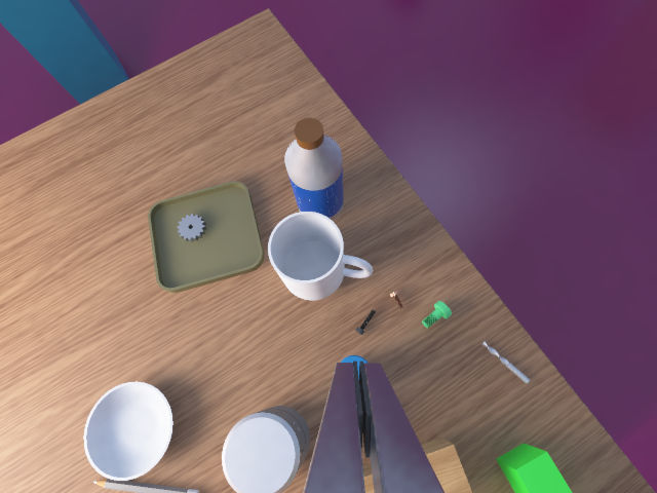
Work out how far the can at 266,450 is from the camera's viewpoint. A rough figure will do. About 36 cm.
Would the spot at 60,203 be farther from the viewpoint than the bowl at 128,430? yes
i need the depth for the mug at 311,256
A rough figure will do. About 53 cm.
